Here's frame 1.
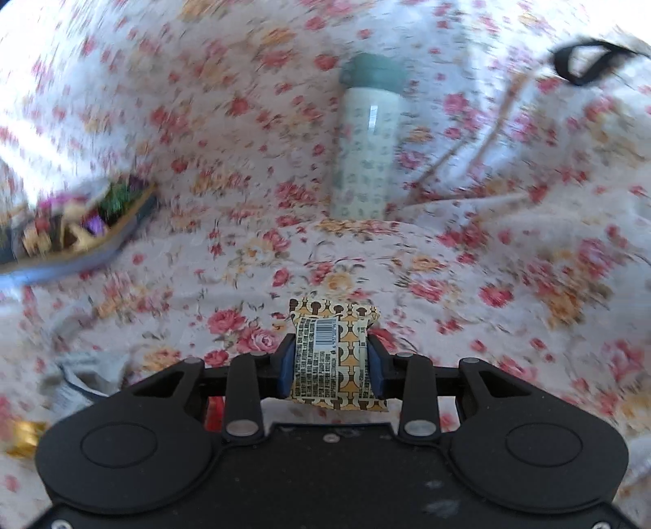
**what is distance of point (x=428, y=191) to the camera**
334 mm.

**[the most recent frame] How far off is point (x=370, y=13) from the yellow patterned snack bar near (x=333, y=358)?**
316 mm.

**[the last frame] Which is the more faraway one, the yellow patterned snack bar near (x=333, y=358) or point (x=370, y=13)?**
Point (x=370, y=13).

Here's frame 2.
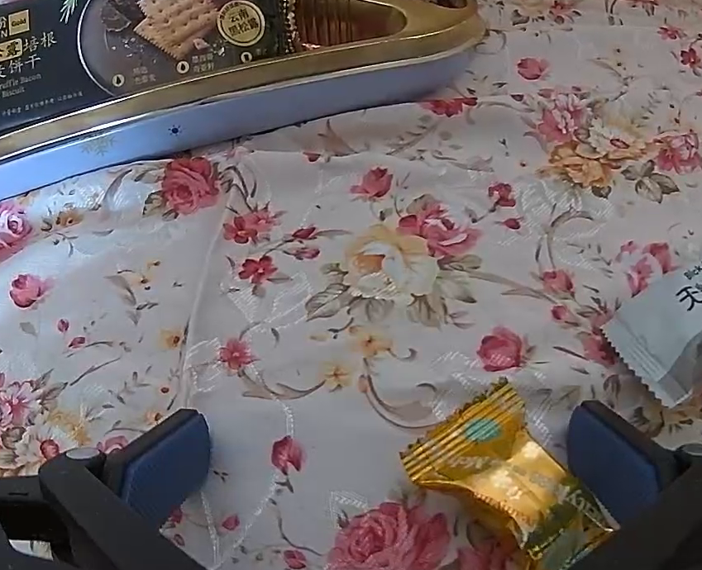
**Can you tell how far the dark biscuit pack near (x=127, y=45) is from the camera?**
206 mm.

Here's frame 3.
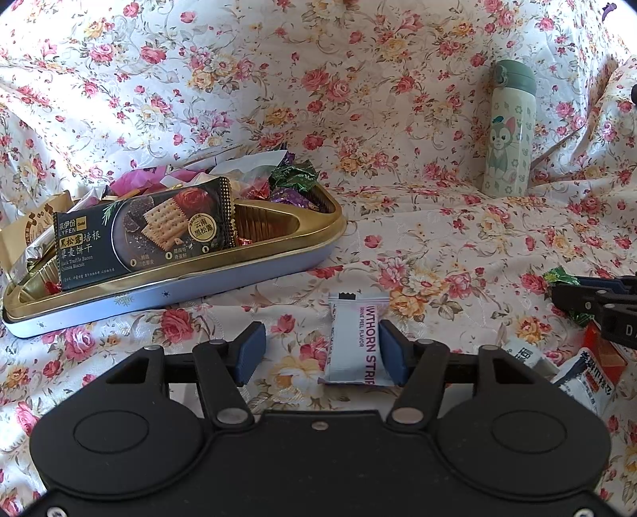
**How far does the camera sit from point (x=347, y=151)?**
358 mm.

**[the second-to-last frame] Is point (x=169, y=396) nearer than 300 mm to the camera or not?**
Yes.

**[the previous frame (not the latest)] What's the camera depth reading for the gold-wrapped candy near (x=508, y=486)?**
124 mm.

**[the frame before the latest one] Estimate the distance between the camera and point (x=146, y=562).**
67 mm.

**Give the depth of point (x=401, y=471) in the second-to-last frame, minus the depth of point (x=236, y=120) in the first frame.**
-183 mm.

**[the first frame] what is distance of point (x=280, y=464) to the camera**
46 mm.

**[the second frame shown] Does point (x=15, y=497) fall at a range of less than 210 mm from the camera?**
Yes.

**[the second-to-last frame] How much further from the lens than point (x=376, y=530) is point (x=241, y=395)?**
27 mm.

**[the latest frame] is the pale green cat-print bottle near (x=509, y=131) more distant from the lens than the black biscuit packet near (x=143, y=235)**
Yes.

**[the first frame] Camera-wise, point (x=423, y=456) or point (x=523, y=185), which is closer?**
Point (x=423, y=456).

